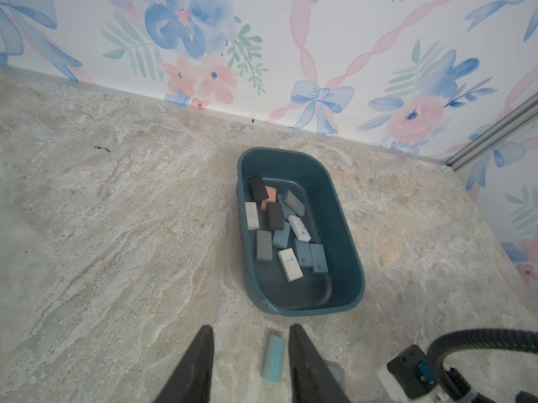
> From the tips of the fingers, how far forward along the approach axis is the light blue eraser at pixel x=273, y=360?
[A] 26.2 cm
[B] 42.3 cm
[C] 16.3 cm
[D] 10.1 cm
D
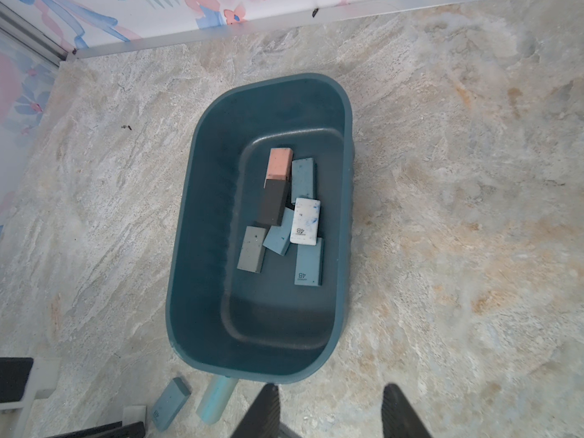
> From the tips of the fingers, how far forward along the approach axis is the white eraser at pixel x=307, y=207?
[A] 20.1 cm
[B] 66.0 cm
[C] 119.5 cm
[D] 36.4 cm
A
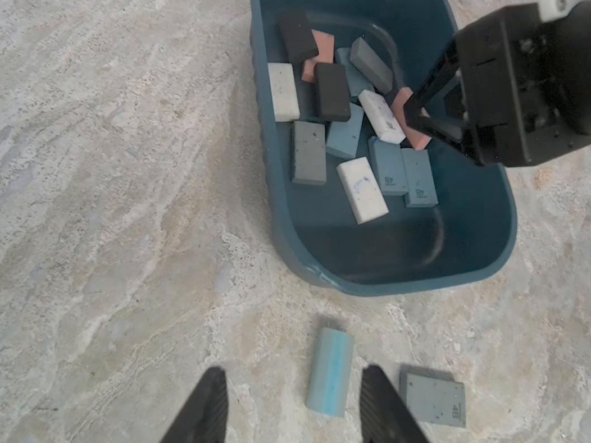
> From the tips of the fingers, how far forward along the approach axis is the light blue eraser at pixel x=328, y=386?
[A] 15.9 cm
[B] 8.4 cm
B
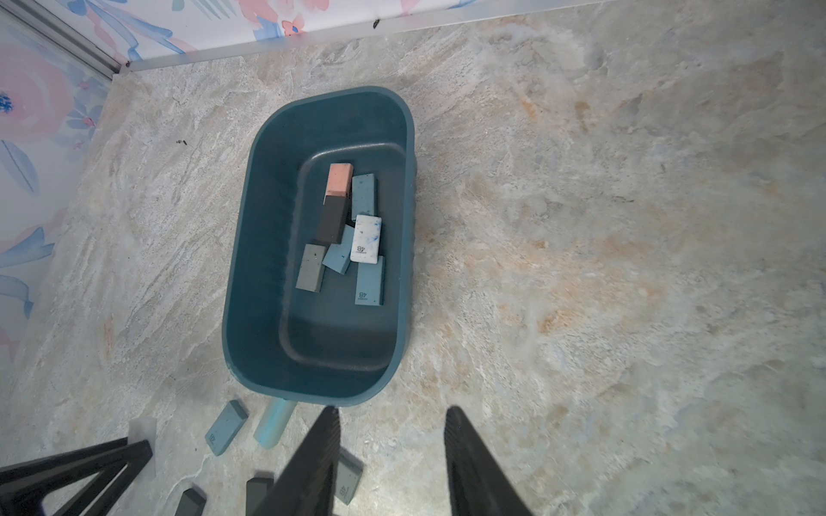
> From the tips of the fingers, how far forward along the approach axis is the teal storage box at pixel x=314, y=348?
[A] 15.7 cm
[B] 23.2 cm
A
